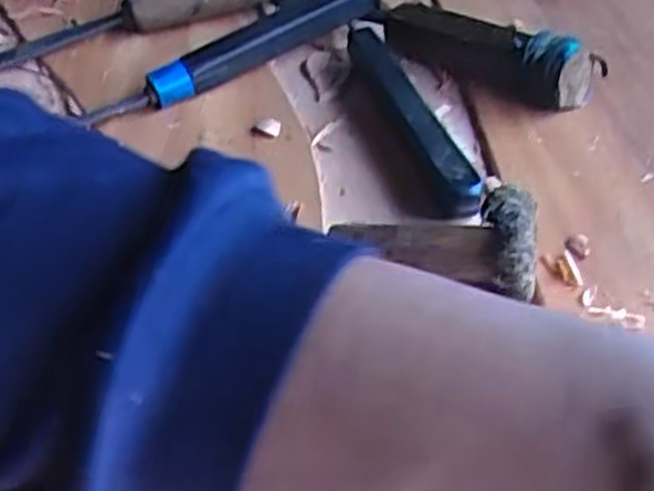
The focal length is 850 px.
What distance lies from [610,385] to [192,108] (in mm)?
353

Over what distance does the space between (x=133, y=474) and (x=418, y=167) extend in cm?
24.1

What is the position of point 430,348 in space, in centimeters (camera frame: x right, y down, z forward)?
(2.0, 2.0, 16.1)

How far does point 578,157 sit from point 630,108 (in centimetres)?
4.6

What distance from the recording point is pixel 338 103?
46.3 cm

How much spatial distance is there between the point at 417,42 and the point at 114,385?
1.133ft

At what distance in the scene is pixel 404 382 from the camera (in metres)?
0.16

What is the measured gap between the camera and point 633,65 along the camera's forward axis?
448mm

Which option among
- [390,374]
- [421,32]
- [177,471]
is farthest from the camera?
[421,32]

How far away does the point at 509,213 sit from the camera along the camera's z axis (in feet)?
1.09

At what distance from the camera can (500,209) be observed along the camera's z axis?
335 millimetres

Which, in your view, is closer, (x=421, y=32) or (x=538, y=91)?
(x=538, y=91)

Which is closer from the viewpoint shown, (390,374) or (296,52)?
(390,374)

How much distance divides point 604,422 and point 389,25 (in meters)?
0.38

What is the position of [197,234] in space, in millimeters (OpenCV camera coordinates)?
(-27, -2, 181)

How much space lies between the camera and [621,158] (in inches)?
16.02

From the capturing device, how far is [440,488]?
160mm

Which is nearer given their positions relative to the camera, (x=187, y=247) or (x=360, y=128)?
(x=187, y=247)

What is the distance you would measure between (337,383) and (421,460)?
22 mm

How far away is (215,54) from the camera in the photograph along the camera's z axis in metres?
0.47

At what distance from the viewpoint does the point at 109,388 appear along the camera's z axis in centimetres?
17.2

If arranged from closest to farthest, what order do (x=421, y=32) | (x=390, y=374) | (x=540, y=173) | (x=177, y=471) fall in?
(x=390, y=374)
(x=177, y=471)
(x=540, y=173)
(x=421, y=32)

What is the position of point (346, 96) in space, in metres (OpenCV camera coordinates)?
(0.010, -0.080, 0.458)
